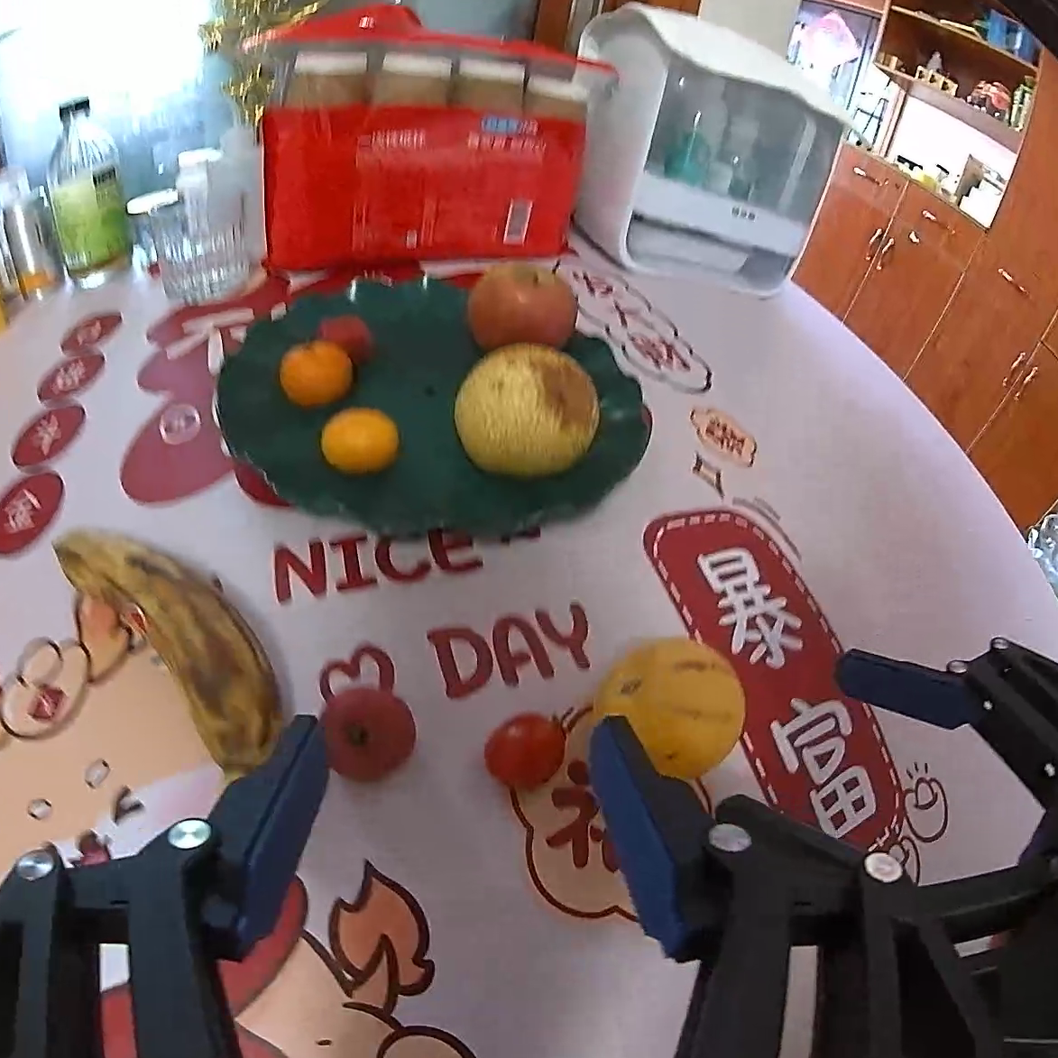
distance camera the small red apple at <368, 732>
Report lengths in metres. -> The small red apple at <368, 732> sits about 0.174 metres away.
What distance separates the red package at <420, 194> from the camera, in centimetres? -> Looks like 37.0 centimetres.
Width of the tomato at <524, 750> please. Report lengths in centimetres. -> Something like 2.8 centimetres.
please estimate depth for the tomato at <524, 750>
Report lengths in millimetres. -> Roughly 182 millimetres from the viewpoint.
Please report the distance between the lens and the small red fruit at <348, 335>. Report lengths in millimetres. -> Somewhere near 300 millimetres.
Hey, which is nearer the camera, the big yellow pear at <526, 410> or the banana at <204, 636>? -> I'd say the banana.
